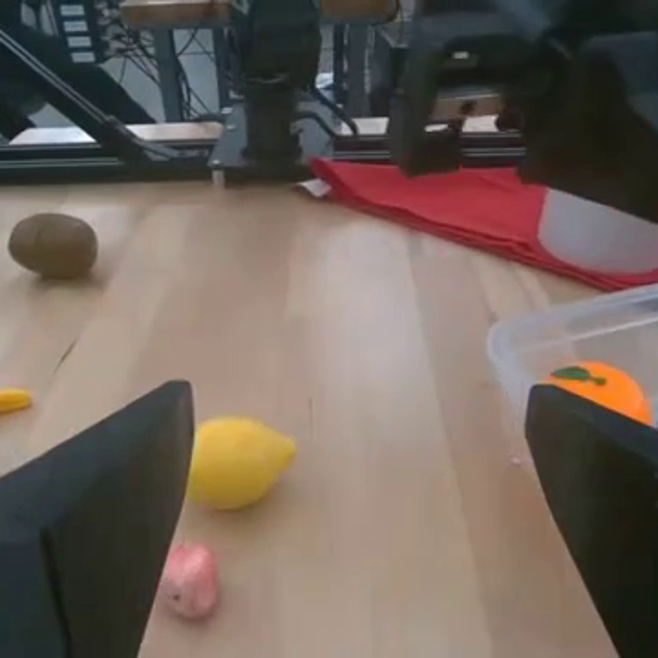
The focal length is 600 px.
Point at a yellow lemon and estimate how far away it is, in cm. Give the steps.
Position in the image: (242, 454)
Opposite edges: (234, 508), (249, 420)
Span in pixels = √((249 − 234)² + (508 − 420)²) = 89 px
Real span ≈ 4.1 cm
Distance = focal length × real span ÷ span in pixels = 600 × 4.1 ÷ 89 = 27.6 cm
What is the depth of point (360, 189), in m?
0.550
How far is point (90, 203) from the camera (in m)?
0.593
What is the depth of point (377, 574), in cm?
26.2
